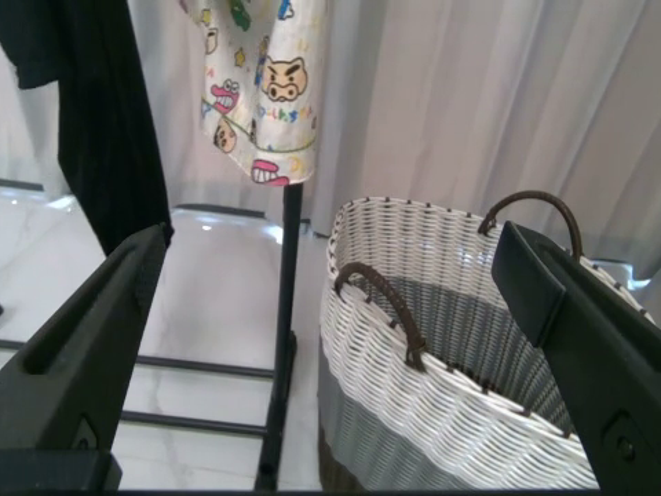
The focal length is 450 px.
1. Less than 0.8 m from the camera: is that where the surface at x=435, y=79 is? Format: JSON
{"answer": false}
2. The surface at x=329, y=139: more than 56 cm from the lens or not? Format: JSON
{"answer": true}
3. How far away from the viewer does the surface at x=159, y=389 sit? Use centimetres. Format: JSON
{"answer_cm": 89.6}
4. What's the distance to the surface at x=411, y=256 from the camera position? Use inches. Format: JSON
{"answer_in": 32.0}
